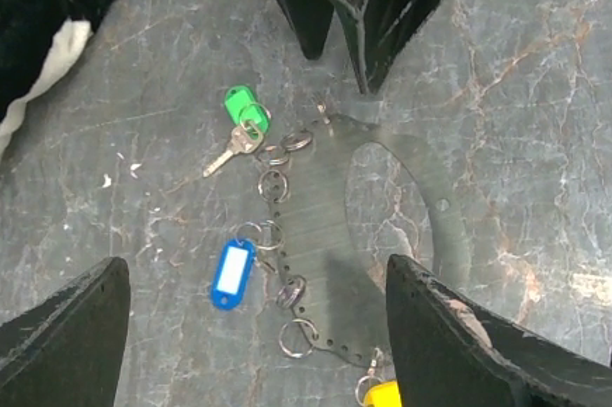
Best lateral move for the gripper to line up with the green key @ (242,105): left.
The yellow key @ (382,400) and the silver key @ (242,145) differ in distance from the gripper's fingertips, and the closer object is the yellow key.
The way the green key @ (242,105) must go, vertically in the frame, to land at the yellow key @ (382,400) is down.
